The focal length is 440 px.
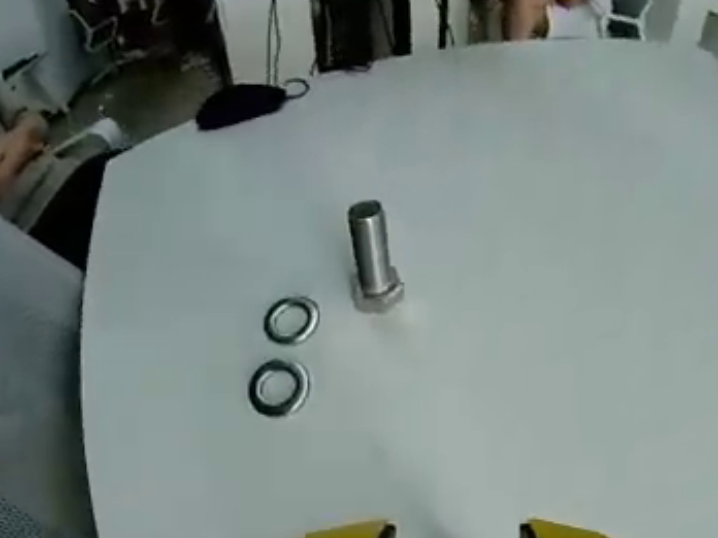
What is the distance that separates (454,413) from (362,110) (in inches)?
14.18

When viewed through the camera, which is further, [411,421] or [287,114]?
[287,114]

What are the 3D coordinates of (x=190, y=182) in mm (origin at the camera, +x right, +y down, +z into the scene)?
(-172, -91, 417)

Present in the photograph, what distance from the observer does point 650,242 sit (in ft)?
0.924

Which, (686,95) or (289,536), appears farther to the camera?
(686,95)

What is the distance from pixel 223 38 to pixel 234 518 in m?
2.055

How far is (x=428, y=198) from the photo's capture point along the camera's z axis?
1.118ft

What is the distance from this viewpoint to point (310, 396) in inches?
9.26

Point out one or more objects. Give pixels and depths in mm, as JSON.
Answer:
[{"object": "threaded stud", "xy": [372, 258], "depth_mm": 248}, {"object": "white round table", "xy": [673, 372], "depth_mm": 207}]

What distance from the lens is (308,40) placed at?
73.12 inches

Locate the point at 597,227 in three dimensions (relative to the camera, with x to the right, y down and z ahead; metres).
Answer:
(0.179, -0.036, 0.298)

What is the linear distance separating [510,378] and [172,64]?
4397 millimetres

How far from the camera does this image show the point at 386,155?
393 millimetres

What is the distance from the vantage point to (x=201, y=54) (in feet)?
11.314

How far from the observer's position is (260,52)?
184.4cm

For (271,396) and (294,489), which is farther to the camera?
(271,396)

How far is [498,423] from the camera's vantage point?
0.678ft

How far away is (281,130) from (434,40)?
1824 millimetres
